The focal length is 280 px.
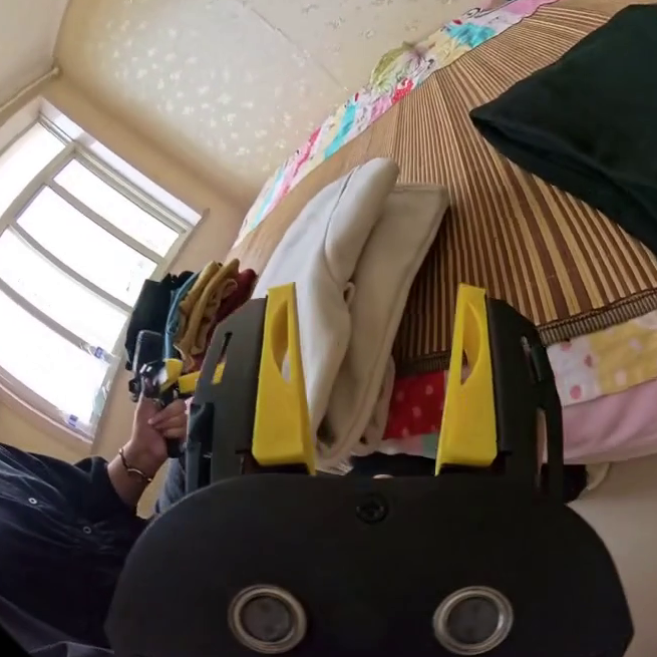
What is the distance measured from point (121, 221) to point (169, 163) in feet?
1.972

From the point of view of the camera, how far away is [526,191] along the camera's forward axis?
0.221m

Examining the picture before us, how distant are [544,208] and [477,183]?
0.108m

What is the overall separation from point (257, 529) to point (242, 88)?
2.150m

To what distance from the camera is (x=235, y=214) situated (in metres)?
2.230

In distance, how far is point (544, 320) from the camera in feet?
0.555

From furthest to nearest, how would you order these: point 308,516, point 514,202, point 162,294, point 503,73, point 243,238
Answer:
1. point 243,238
2. point 162,294
3. point 503,73
4. point 514,202
5. point 308,516

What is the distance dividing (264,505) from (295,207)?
0.990m

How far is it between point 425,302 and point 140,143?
266.5 centimetres

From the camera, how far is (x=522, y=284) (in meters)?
0.194

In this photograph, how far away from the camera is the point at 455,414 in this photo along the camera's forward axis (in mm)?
67

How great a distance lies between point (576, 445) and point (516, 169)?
292 mm

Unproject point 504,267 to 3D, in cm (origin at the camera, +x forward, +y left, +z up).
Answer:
(21.4, -15.6, 5.2)

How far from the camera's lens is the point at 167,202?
1.989 metres

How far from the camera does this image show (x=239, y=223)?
7.323 feet

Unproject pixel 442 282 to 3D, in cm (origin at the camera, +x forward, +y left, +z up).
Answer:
(26.7, -11.6, 4.6)

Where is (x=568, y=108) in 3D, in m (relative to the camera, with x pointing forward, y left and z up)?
(0.148, -0.224, 0.205)

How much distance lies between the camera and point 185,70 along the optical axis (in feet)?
4.214

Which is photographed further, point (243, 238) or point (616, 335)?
point (243, 238)

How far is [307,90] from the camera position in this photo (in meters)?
1.346

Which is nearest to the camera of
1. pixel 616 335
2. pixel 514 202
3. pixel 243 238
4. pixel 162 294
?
pixel 616 335

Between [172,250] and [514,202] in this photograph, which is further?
[172,250]

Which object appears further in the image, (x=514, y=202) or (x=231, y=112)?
(x=231, y=112)
